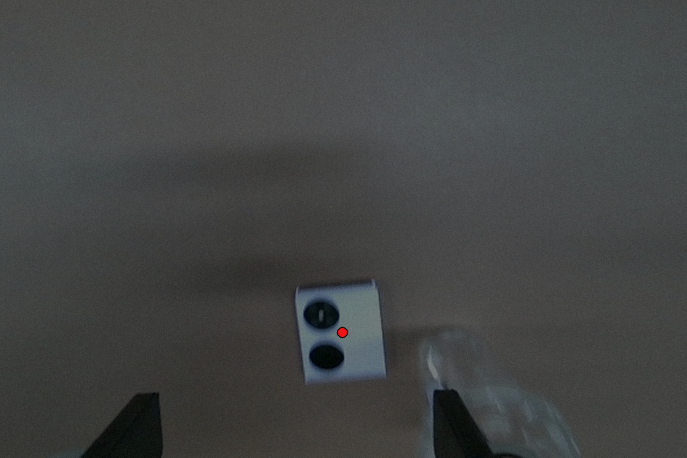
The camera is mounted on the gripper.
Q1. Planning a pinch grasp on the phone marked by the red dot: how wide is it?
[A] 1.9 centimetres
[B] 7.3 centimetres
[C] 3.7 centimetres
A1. B

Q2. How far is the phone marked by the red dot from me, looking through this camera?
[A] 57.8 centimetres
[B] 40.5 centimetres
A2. B

